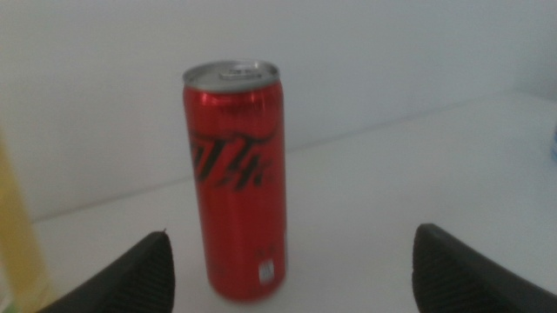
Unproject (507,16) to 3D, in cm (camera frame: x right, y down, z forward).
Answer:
(32.8, -20.1, 56.5)

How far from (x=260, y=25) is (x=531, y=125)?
1.303 ft

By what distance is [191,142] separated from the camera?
0.216 metres

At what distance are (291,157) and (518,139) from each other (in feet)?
0.941

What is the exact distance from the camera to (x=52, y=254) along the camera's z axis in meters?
0.313

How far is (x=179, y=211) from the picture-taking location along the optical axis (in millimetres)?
368

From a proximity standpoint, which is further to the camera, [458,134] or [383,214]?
[458,134]

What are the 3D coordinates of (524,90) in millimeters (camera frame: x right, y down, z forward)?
(414, -111, 667)

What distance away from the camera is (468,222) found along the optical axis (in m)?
0.349

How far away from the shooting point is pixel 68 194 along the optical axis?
14.02 inches

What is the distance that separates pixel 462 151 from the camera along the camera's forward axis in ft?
1.536

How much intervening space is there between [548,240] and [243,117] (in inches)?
11.25

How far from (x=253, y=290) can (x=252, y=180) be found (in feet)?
0.283

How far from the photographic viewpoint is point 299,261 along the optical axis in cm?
30.8

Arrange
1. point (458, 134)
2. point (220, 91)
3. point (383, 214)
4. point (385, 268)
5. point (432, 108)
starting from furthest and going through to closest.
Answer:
point (432, 108) > point (458, 134) > point (383, 214) > point (385, 268) > point (220, 91)

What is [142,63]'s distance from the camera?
0.340 metres

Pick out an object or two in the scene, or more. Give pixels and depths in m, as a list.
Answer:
- can [237, 174]: 0.212 m

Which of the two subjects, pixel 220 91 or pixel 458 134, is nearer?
pixel 220 91
